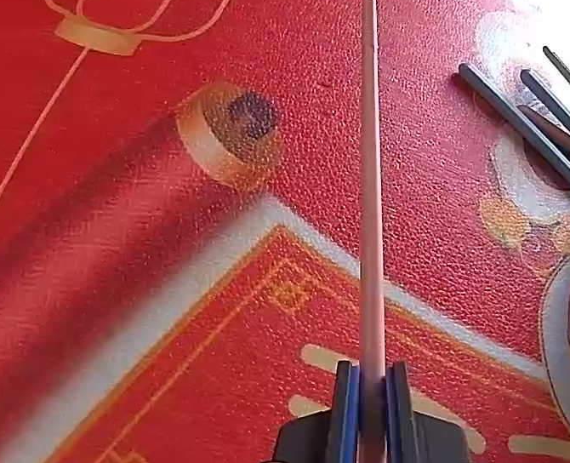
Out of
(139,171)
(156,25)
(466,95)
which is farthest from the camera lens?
(466,95)

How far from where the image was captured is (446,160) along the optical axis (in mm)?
215

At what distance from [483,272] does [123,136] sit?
0.148m

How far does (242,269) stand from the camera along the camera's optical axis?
0.175 m

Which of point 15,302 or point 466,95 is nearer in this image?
point 15,302

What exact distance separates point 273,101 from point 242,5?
0.189ft

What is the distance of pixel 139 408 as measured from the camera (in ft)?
0.490

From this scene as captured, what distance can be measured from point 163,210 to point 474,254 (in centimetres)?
12.0

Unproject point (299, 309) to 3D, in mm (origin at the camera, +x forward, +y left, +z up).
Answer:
(174, -5, -26)

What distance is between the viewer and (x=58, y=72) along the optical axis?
0.190 meters

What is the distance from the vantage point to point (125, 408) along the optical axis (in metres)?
0.148

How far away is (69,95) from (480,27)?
0.214 metres

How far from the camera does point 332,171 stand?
0.654 ft

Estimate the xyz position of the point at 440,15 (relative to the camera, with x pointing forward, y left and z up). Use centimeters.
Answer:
(25.7, -8.0, 11.7)

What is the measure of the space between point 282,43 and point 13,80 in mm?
116

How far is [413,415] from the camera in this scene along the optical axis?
94mm

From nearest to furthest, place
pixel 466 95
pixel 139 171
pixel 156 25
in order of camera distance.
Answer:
1. pixel 139 171
2. pixel 156 25
3. pixel 466 95

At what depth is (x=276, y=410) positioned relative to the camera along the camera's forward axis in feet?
0.518

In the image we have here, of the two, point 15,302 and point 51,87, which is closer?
point 15,302

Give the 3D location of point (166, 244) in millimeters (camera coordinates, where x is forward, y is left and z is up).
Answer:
(173, 40, -4)

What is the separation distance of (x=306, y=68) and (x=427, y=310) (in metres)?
0.113

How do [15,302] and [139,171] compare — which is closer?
[15,302]

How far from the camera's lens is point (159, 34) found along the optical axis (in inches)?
8.22
